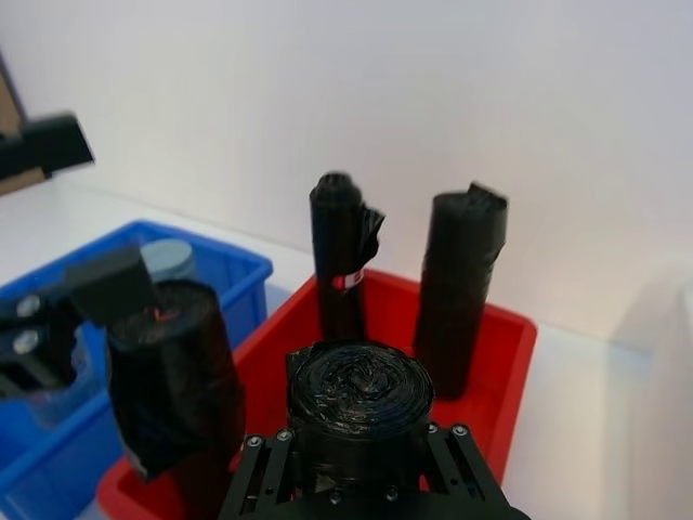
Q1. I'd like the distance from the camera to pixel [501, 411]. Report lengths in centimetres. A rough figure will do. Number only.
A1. 25

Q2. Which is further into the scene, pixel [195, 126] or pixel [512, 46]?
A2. pixel [195, 126]

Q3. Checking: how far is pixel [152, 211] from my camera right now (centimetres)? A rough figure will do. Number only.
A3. 62

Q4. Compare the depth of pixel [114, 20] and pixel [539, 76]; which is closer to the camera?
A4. pixel [539, 76]

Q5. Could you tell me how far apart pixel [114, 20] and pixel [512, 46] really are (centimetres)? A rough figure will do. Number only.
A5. 45

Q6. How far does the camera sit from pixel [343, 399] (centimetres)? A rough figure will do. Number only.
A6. 12

